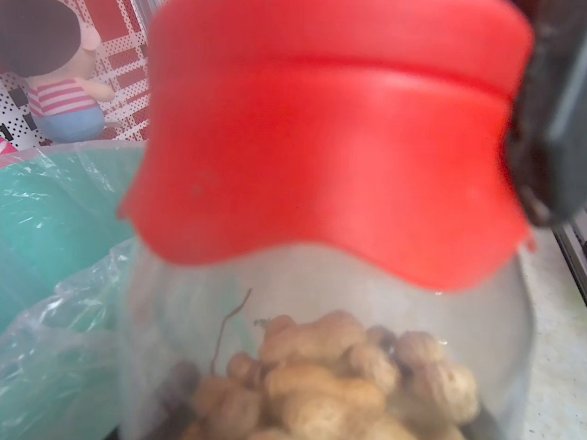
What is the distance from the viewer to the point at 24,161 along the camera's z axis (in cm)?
27.1

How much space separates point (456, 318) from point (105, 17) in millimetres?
720

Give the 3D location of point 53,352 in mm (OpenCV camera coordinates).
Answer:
(-78, 40, 107)

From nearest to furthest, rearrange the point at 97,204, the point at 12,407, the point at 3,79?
the point at 12,407
the point at 97,204
the point at 3,79

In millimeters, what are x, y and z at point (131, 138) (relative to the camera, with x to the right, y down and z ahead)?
(-323, -156, 638)

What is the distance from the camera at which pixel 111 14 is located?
1.874ft

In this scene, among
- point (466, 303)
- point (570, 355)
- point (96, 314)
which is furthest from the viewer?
point (570, 355)

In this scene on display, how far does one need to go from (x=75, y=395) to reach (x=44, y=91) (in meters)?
0.460

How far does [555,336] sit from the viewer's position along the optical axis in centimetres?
34.0

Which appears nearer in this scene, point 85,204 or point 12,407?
point 12,407

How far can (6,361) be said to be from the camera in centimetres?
10.3

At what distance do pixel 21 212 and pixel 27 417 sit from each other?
0.795 ft

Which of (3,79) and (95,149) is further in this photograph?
(3,79)

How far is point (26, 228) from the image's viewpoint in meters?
0.282

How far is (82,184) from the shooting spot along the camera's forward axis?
0.939 ft

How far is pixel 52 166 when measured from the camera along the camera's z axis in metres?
0.277

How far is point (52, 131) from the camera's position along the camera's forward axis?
44.2cm

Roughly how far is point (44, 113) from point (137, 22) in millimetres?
305

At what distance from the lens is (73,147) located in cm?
27.3

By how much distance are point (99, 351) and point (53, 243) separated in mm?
245

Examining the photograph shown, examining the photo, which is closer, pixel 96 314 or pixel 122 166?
pixel 96 314

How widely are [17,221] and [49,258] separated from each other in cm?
4.1

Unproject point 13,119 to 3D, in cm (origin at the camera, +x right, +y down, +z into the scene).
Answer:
(-40.3, -13.7, 46.4)
